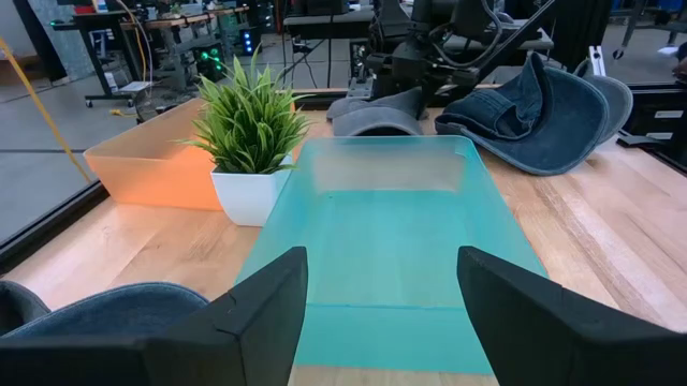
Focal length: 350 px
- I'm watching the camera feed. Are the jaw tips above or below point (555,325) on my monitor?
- above
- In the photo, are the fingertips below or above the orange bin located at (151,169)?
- below
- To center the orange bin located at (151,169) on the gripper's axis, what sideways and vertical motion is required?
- 228 mm left / 48 mm down
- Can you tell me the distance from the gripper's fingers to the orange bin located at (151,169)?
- approximately 360 mm
